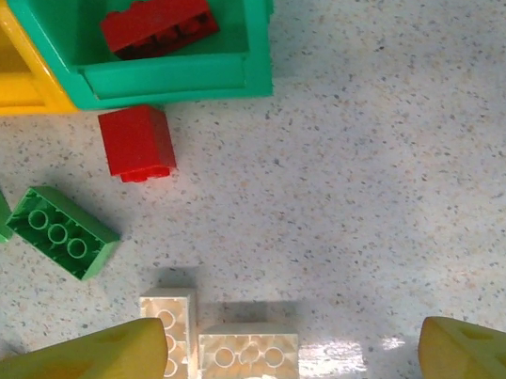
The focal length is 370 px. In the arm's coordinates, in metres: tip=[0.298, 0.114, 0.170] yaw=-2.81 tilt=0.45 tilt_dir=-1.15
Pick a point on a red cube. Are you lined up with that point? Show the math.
Red cube: pixel (135, 133)
Going straight down, the gripper lands at: (301, 248)
Error right in the image ≈ -0.099 m
Error up in the image ≈ 0.075 m
Image right, in the arm's axes = (cos(yaw), sin(yaw)) = (cos(-2.81), sin(-2.81)) = (-0.946, -0.326)
Image up, in the arm's axes = (-sin(yaw), cos(yaw)) = (0.326, -0.946)
Move = error right × image right + error up × image up = -0.099 × (-0.946, -0.326) + 0.075 × (0.326, -0.946) = (0.118, -0.039) m
Goal = tip + move = (0.298, 0.114) + (0.118, -0.039) = (0.416, 0.075) m
Distance to move = √(0.118² + (-0.039)²) = 0.124 m
Lined up (within 0.02 m)? 0.124 ≥ 0.02, so no
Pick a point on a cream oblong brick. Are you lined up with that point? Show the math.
Cream oblong brick: pixel (235, 351)
Going straight down, the gripper lands at: (301, 248)
Error right in the image ≈ -0.043 m
Error up in the image ≈ -0.063 m
Image right, in the arm's axes = (cos(yaw), sin(yaw)) = (cos(-2.81), sin(-2.81)) = (-0.946, -0.326)
Image up, in the arm's axes = (-sin(yaw), cos(yaw)) = (0.326, -0.946)
Move = error right × image right + error up × image up = -0.043 × (-0.946, -0.326) + (-0.063) × (0.326, -0.946) = (0.020, 0.074) m
Goal = tip + move = (0.298, 0.114) + (0.020, 0.074) = (0.318, 0.188) m
Distance to move = √(0.020² + 0.074²) = 0.077 m
Lined up (within 0.02 m)? 0.077 ≥ 0.02, so no
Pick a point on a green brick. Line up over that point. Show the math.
Green brick: pixel (45, 219)
Going straight down, the gripper lands at: (301, 248)
Error right in the image ≈ -0.174 m
Error up in the image ≈ 0.022 m
Image right, in the arm's axes = (cos(yaw), sin(yaw)) = (cos(-2.81), sin(-2.81)) = (-0.946, -0.326)
Image up, in the arm's axes = (-sin(yaw), cos(yaw)) = (0.326, -0.946)
Move = error right × image right + error up × image up = -0.174 × (-0.946, -0.326) + 0.022 × (0.326, -0.946) = (0.172, 0.036) m
Goal = tip + move = (0.298, 0.114) + (0.172, 0.036) = (0.470, 0.150) m
Distance to move = √(0.172² + 0.036²) = 0.176 m
Lined up already (within 0.02 m)? 0.176 ≥ 0.02, so no
